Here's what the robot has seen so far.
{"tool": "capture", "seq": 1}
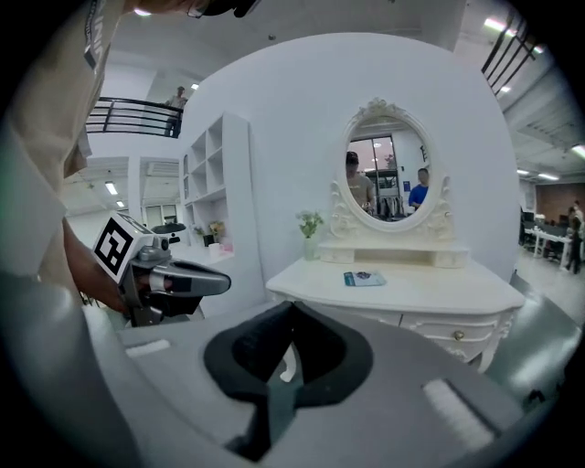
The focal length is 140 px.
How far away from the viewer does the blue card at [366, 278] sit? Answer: It's about 491 millimeters away.
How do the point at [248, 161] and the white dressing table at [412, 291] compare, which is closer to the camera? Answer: The white dressing table at [412, 291] is closest.
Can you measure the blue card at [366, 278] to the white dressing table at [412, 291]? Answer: approx 177 millimeters
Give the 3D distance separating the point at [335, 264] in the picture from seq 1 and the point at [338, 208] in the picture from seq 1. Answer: About 310 millimeters apart.
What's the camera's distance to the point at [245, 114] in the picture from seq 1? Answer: Somewhere near 1069 millimeters.
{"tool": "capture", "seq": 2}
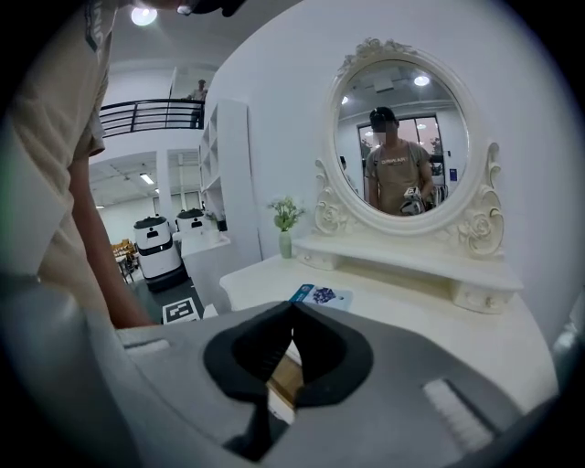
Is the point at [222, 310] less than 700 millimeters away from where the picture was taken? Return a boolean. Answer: false
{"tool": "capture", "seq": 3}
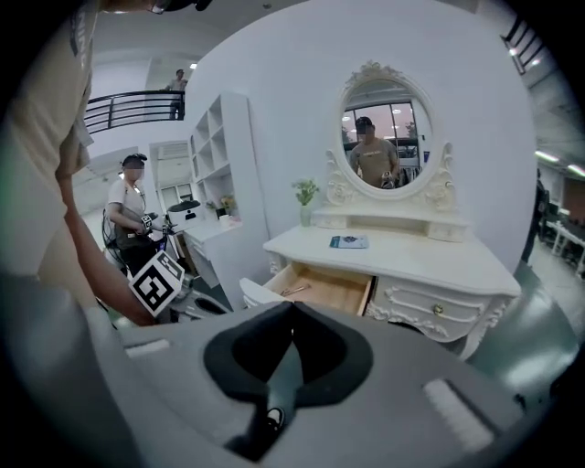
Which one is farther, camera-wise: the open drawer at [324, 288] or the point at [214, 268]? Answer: The point at [214, 268] is the more distant one.
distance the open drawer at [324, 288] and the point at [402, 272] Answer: Somewhere around 290 millimeters.
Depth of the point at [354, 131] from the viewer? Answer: The depth is 617 millimeters.
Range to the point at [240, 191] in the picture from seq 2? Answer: Looks like 1040 millimeters.
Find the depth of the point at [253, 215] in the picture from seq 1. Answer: Close to 1179 millimeters.
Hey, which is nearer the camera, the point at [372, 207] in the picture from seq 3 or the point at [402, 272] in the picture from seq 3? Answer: The point at [402, 272] in the picture from seq 3 is nearer.
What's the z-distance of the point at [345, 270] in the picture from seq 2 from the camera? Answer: Approximately 481 millimeters.
